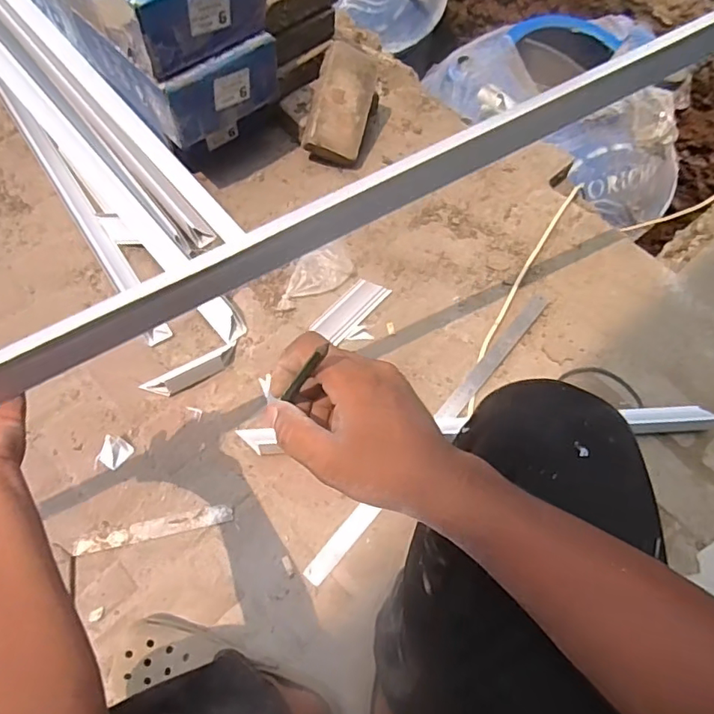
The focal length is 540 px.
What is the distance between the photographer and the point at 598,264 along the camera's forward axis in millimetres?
1048

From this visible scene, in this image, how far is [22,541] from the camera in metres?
0.37

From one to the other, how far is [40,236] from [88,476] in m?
0.53

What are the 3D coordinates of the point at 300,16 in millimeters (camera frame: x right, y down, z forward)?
(-114, -687, 1081)

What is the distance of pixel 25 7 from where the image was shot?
3.796 ft

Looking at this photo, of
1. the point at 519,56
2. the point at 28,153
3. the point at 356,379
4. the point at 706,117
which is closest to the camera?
the point at 356,379

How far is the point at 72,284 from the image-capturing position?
0.98 meters

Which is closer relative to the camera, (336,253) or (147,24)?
(147,24)

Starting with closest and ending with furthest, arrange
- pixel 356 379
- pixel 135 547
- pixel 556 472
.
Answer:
pixel 356 379 < pixel 556 472 < pixel 135 547

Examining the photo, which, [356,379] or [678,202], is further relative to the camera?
[678,202]

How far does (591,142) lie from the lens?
69.13 inches

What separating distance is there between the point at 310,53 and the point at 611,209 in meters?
1.18

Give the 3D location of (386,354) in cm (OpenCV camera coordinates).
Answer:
(5.1, -0.5, 92.2)

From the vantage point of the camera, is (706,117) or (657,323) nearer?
(657,323)

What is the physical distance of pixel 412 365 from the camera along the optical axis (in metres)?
0.91

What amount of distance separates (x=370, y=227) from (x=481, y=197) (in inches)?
9.80

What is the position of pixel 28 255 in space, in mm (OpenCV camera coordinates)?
(-627, -193, 1021)

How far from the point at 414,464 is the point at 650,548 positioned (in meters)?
0.20

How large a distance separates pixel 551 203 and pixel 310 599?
88.8 cm

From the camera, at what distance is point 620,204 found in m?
1.83

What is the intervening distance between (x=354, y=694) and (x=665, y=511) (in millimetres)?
527

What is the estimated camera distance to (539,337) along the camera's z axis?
0.95m

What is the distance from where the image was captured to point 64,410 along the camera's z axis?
2.761ft
